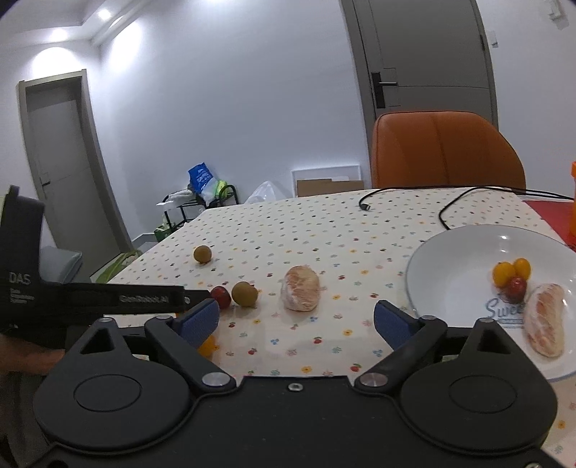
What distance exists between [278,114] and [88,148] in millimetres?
1993

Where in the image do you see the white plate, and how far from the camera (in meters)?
(450,277), 0.232 meters

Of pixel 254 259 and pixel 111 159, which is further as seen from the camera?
pixel 111 159

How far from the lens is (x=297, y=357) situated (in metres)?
0.203

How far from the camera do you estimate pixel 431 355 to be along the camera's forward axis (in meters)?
0.071

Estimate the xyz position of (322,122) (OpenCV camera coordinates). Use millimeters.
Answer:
(172, -741, 1605)

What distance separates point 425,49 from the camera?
118.1 centimetres

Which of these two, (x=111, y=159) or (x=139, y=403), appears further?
(x=111, y=159)

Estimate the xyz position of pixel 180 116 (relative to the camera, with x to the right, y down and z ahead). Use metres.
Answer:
(-0.923, -0.978, 1.851)

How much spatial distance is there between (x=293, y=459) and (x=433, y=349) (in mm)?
57

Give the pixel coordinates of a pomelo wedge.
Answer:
(545, 322)

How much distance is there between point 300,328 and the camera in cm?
23.4

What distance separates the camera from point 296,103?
5.232 ft

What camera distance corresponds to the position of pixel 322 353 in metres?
0.202

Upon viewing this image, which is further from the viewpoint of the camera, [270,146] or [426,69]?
[270,146]

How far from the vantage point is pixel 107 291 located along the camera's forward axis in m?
0.130

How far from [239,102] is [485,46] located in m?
1.714

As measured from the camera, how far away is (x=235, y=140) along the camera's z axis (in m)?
1.826

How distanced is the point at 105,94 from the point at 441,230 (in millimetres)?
3035
